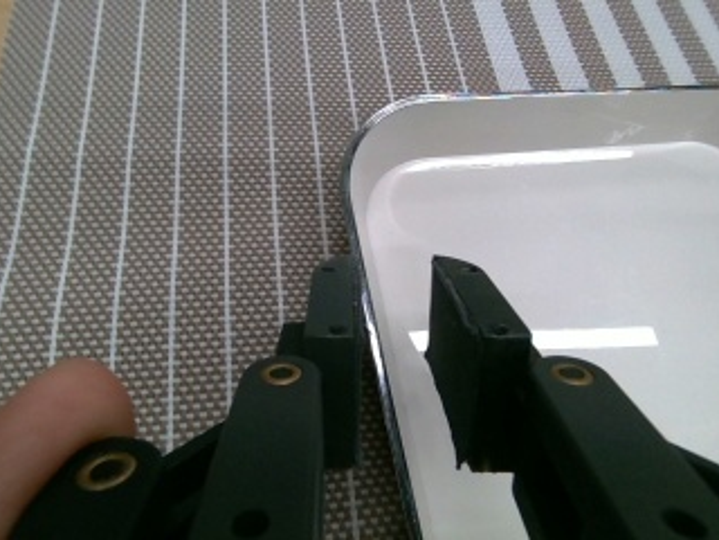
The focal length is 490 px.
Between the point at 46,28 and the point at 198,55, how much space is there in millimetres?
46

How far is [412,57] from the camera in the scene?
0.539 ft

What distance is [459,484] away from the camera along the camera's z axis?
9.9 cm

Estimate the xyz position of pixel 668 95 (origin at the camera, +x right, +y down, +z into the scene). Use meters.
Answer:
(0.092, -0.052, 0.145)

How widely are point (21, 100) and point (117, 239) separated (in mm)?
53

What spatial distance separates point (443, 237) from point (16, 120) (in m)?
0.120

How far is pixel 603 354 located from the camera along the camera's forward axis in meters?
0.123

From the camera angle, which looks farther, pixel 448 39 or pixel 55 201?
pixel 448 39

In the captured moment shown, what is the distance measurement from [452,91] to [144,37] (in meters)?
0.099

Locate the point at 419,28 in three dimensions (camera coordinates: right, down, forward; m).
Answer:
(0.021, -0.085, 0.171)

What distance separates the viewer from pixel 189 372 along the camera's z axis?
4.41 inches

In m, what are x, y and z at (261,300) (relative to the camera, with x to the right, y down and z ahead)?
(-0.024, 0.008, 0.122)

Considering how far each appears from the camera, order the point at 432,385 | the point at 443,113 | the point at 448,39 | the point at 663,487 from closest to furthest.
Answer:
the point at 663,487
the point at 432,385
the point at 443,113
the point at 448,39

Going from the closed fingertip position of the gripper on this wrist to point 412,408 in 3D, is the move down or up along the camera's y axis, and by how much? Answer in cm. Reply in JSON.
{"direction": "down", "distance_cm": 2.2}

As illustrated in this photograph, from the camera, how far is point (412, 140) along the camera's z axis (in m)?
0.131

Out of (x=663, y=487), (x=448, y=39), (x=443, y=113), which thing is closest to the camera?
(x=663, y=487)

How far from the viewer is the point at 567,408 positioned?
5.9cm

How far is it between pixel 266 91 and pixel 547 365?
11.9cm

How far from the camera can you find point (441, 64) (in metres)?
0.165

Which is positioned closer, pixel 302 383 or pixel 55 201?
pixel 302 383

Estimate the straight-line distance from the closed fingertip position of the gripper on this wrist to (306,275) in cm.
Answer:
2.6

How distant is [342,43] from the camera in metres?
0.162

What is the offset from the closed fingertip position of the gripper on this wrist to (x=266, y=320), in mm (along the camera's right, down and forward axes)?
(-31, 5, 6)

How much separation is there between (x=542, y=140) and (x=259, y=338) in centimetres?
10.2

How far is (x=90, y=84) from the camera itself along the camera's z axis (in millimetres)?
139

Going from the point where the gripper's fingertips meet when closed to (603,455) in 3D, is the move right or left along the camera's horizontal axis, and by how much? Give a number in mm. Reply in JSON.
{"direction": "right", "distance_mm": 18}
